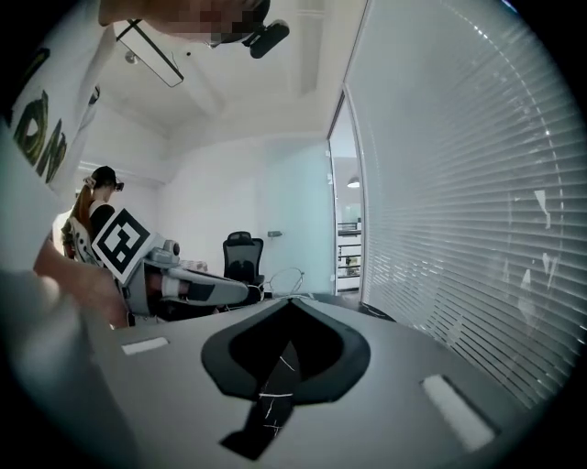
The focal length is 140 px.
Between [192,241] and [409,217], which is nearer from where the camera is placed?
[409,217]

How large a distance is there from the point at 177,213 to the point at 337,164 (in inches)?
119.68

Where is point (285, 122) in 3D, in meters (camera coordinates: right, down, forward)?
(-0.127, -1.722, 1.840)

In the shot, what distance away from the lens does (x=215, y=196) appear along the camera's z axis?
1.936 metres

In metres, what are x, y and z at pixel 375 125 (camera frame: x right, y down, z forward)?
(0.483, -0.632, 0.626)

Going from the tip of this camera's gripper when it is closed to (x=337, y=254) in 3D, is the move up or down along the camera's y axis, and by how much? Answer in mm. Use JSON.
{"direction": "down", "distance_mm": 262}

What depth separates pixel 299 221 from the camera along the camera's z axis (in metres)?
1.880

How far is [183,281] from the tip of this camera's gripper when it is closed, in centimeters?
11.4

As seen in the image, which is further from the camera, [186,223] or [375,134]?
[186,223]

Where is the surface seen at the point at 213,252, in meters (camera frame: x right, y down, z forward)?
(-1.258, 0.323, 1.975)

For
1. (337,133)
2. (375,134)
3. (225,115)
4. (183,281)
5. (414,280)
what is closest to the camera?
(183,281)

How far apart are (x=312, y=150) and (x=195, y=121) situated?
2390mm

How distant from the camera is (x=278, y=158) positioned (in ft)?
6.087

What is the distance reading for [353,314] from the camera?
0.077m

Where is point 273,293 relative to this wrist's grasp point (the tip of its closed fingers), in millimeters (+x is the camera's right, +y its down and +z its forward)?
(-290, 868, 1837)

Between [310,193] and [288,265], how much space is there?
104.1 centimetres

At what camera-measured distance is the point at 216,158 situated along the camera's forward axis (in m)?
1.912

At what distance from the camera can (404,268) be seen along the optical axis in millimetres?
519

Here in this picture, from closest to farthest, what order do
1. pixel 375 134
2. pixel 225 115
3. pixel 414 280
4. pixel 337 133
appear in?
pixel 414 280 → pixel 375 134 → pixel 337 133 → pixel 225 115

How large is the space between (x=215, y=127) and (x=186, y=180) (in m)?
1.069

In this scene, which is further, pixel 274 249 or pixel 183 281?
pixel 274 249

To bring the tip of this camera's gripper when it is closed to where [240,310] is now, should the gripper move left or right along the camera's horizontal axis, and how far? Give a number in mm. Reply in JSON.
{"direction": "left", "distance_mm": 29}

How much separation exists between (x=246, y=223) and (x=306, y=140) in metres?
1.515

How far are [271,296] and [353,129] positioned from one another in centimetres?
221.0

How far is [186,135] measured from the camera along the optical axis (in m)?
1.939

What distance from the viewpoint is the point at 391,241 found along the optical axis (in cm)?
63.1

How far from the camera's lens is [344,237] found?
2.185 m
